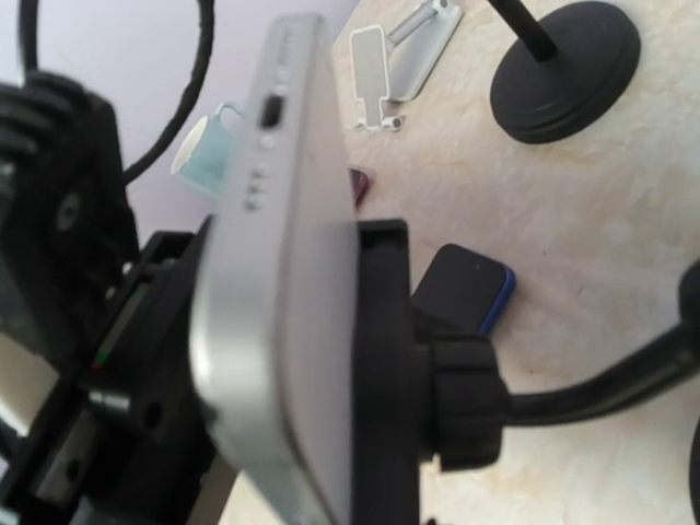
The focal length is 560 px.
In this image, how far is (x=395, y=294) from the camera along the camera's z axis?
0.11m

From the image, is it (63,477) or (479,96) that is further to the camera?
(479,96)

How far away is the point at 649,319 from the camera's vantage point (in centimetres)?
23.5

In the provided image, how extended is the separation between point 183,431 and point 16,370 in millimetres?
52

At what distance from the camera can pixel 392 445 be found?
8.6 cm

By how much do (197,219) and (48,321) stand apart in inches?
27.81

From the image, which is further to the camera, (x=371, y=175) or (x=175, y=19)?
(x=175, y=19)

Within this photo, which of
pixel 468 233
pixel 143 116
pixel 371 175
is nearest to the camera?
pixel 468 233

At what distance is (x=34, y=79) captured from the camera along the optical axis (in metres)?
0.08

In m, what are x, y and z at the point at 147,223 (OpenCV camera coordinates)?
(-0.275, -0.055, 0.751)

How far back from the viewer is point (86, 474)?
13.1cm

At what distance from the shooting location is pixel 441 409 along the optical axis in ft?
0.32

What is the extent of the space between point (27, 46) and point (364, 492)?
3.95 inches

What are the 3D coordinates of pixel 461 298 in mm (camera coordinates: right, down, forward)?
(69, 21, 325)

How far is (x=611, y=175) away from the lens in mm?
287

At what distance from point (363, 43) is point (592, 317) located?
347mm

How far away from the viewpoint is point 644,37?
0.31 meters

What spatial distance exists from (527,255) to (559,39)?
15.1 cm

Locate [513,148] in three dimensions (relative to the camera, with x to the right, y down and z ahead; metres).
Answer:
(0.114, -0.077, 0.363)

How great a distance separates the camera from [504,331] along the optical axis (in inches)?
11.84

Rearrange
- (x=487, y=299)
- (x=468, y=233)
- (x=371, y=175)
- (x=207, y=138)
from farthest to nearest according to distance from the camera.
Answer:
(x=207, y=138) > (x=371, y=175) > (x=468, y=233) > (x=487, y=299)

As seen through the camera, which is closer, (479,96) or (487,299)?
(487,299)

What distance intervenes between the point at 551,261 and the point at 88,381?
24.3cm
